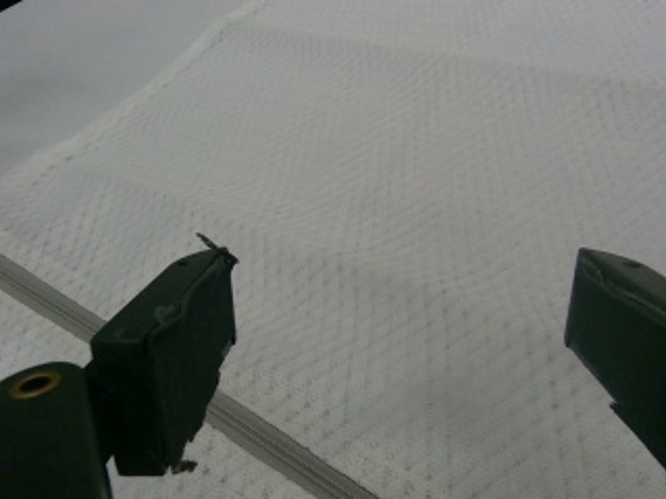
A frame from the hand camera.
**Which one's further back, the surface at (617, 466) or the surface at (396, 175)?**
surface at (396, 175)

**Which one's further back, the surface at (612, 73) or the surface at (427, 431)?**
surface at (612, 73)

**Which one's further back, the surface at (169, 34) or the surface at (265, 179)?**
surface at (169, 34)

**Depth reading at the surface at (50, 298) (millimetres)?**
212

